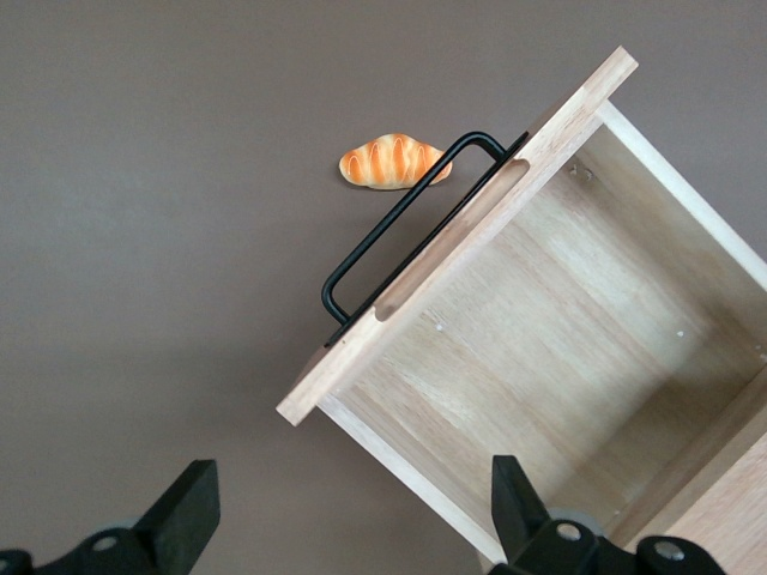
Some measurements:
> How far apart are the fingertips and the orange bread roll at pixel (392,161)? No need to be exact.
About 0.43 m from the orange bread roll at pixel (392,161).
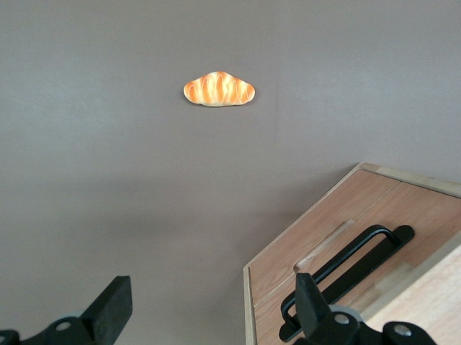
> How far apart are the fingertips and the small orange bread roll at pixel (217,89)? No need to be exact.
About 0.41 m from the small orange bread roll at pixel (217,89).
